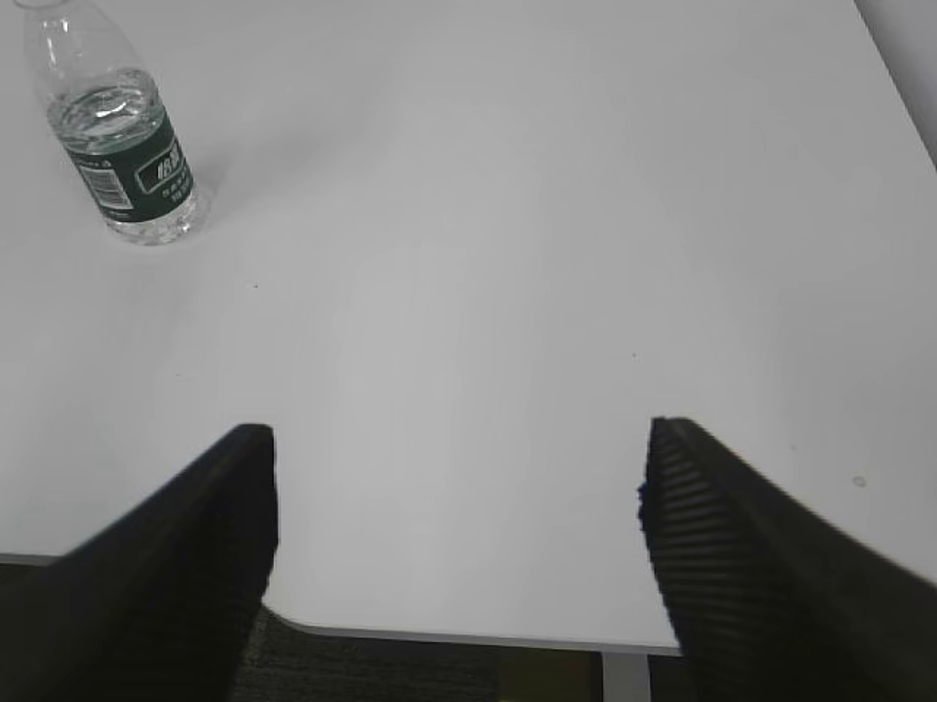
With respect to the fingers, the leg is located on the right.
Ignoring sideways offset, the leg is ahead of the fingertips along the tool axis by 16 cm.
